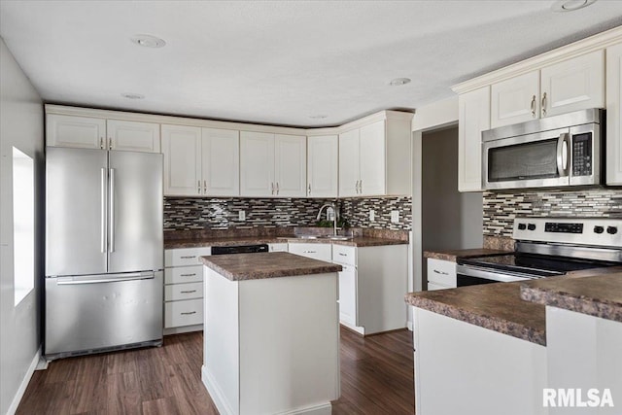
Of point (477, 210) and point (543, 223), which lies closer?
point (543, 223)

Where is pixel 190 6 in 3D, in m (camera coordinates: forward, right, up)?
(1.97, -0.59, 0.98)

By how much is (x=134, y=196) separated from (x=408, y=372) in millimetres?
2660

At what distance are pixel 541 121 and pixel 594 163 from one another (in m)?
0.43

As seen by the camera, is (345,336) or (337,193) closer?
(345,336)

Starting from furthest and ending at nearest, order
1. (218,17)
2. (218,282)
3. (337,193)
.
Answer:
(337,193) > (218,282) > (218,17)

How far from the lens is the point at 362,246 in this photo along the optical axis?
12.7 feet

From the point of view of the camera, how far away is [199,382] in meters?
2.87

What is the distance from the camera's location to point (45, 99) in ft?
11.9

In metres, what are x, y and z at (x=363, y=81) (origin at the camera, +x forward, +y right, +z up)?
(3.17, 0.41, 0.98)

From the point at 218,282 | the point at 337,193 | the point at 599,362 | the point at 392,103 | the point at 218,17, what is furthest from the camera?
the point at 337,193

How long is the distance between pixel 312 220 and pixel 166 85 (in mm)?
2631

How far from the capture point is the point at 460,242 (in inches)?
194

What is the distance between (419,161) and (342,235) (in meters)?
1.30

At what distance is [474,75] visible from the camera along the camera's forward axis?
9.87 ft

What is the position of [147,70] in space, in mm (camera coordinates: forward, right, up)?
(2895, -1164, 974)

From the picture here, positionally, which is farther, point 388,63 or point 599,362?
point 388,63

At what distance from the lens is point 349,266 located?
3.96 metres

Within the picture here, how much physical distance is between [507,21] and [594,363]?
192 centimetres

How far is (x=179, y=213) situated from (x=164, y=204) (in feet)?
0.60

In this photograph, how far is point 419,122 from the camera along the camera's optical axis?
4.05 metres

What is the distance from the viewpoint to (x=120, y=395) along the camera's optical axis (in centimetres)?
269

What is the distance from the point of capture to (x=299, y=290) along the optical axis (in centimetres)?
231
